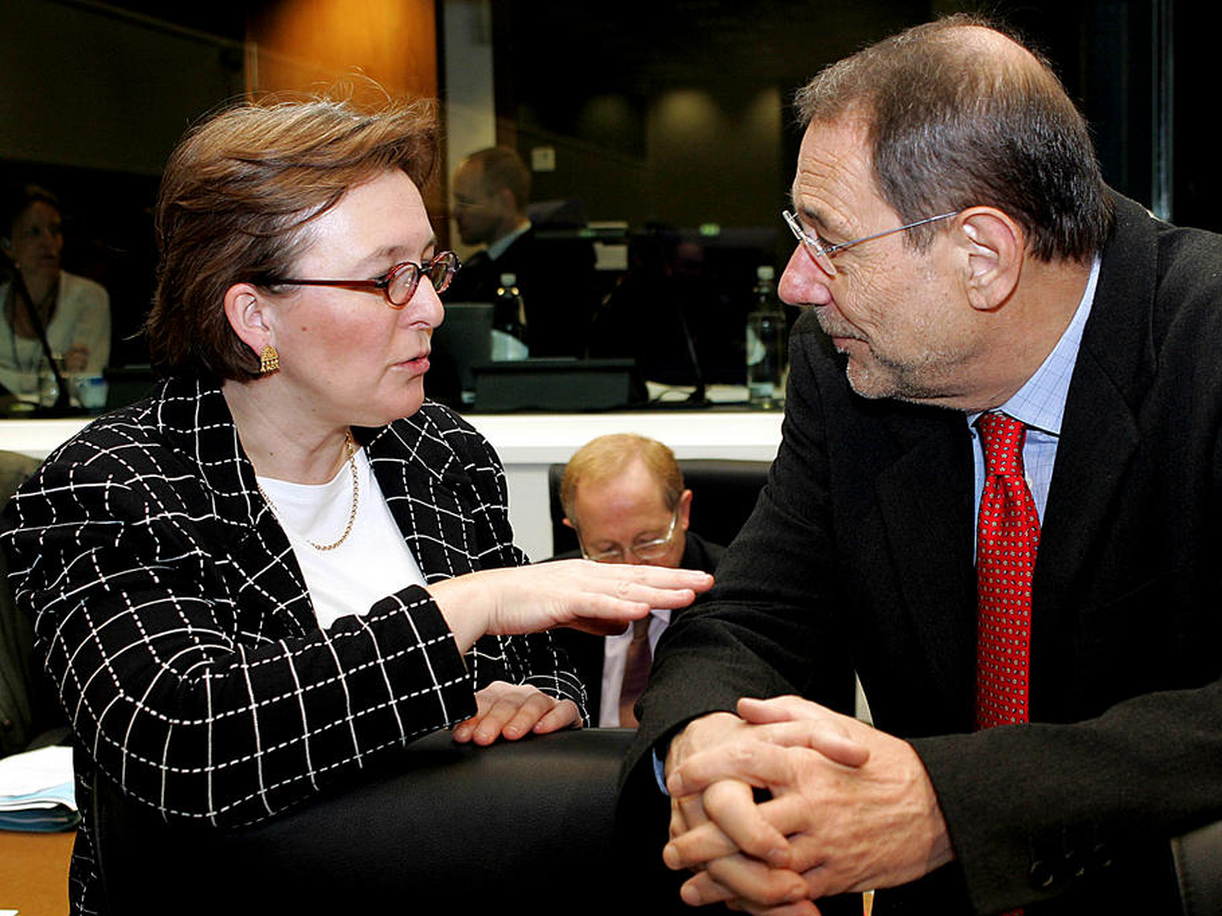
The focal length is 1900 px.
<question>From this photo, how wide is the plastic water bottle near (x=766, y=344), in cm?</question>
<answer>~6.2 centimeters</answer>
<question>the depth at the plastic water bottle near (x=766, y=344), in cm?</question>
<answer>~298.3 centimeters</answer>
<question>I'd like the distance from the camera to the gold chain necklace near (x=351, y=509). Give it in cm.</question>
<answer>~150.4 centimeters</answer>
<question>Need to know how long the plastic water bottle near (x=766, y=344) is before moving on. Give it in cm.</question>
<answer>~22.2 centimeters</answer>
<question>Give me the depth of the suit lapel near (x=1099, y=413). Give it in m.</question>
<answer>~1.333 meters</answer>
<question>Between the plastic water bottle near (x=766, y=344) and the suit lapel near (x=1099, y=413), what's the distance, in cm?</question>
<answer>~166.6 centimeters</answer>
